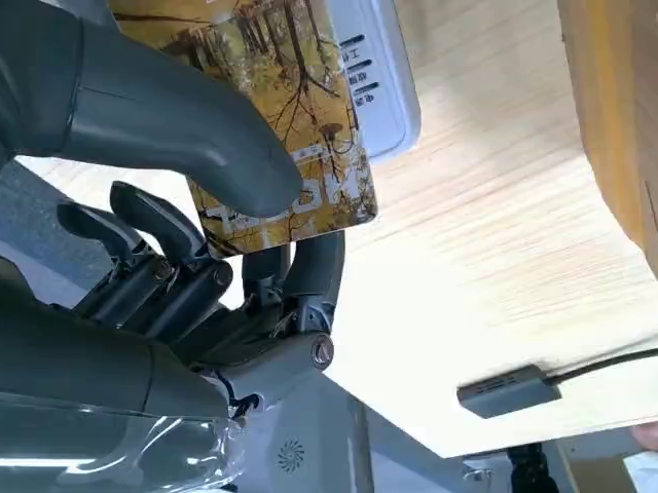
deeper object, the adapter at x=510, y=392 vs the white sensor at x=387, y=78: the adapter
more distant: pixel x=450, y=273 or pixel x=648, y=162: pixel x=450, y=273
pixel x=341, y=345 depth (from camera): 12.8 inches
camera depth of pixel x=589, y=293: 11.5 inches
